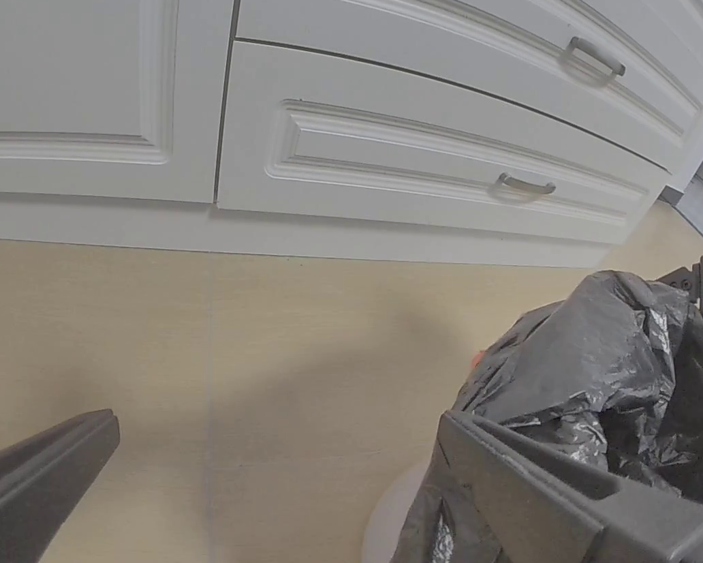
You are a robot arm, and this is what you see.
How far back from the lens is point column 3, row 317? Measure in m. Roughly 0.261 m.
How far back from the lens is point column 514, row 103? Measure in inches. About 14.4 in.
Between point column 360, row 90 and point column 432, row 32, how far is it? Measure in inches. Looks like 3.5 in.
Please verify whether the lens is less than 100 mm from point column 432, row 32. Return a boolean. False
